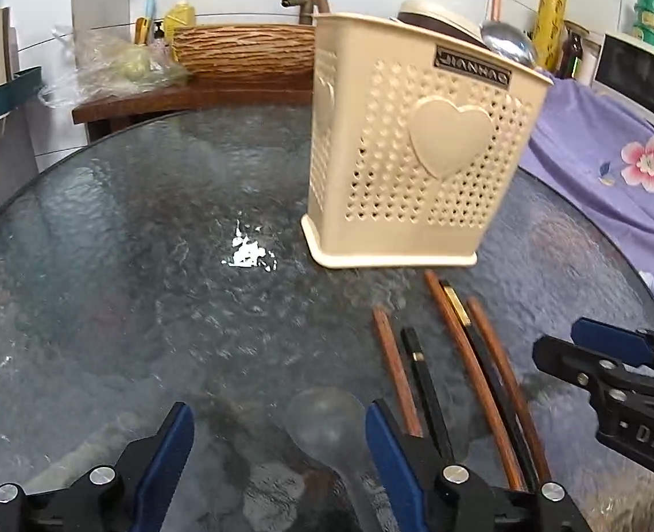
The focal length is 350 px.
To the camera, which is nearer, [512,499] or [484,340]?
[512,499]

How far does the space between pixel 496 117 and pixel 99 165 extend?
388mm

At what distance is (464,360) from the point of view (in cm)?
18.7

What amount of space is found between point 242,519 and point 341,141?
183mm

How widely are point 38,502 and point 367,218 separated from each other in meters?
0.21

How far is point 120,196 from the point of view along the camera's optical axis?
0.923ft

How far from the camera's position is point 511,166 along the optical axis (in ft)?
0.69

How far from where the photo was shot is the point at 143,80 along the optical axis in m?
0.63

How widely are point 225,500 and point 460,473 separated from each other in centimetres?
9.6

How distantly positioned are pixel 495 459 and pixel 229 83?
2.587 ft

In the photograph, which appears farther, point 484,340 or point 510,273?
point 510,273

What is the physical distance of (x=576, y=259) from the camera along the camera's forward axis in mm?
324

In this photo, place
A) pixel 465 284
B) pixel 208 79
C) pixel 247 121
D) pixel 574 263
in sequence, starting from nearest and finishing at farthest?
pixel 465 284, pixel 574 263, pixel 247 121, pixel 208 79

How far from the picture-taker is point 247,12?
876 millimetres

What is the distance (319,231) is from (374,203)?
0.139 feet

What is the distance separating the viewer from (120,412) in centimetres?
13.4

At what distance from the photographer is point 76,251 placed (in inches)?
8.49

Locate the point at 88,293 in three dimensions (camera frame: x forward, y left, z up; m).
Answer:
(0.187, 0.151, -0.013)

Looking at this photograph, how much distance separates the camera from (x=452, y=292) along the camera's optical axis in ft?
0.74

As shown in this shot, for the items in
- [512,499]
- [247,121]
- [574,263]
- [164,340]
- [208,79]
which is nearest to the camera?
[512,499]

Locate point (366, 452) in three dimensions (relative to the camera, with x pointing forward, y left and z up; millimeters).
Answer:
(141, -19, -82)

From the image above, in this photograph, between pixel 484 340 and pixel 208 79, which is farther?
pixel 208 79

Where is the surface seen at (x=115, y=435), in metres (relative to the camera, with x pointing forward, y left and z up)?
(0.124, 0.095, -0.074)
